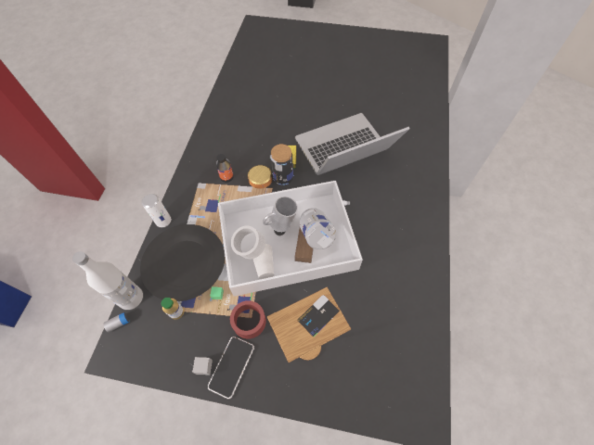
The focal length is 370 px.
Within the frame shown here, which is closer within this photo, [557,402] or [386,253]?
[386,253]

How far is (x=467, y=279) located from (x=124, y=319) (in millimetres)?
1705

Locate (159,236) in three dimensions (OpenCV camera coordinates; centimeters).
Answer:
(-45.6, 4.8, 122.3)

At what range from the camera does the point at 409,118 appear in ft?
4.900

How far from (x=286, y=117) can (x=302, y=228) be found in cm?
59.4

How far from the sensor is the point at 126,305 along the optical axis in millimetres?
1088

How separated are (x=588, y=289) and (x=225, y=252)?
1981mm

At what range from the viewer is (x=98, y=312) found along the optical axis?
1.949 metres

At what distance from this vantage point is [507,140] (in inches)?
98.17

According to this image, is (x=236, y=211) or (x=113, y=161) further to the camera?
(x=113, y=161)

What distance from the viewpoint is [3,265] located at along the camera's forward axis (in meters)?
2.093

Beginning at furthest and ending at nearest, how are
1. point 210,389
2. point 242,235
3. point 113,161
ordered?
1. point 113,161
2. point 242,235
3. point 210,389

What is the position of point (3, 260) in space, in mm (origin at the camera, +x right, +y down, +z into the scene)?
(-1677, 215, 2110)

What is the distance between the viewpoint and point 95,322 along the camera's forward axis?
6.315 ft

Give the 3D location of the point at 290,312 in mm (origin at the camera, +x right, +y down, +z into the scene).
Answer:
(-14, 208, 848)

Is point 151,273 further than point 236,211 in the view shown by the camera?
No

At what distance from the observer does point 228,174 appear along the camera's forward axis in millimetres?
1317

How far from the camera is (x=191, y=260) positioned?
119.0 cm

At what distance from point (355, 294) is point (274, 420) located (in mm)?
926

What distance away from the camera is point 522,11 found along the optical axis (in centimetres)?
130.9

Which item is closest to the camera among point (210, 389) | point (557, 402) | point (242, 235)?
point (210, 389)

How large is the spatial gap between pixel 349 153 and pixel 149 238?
72.3 cm

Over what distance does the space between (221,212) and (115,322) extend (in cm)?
44.5
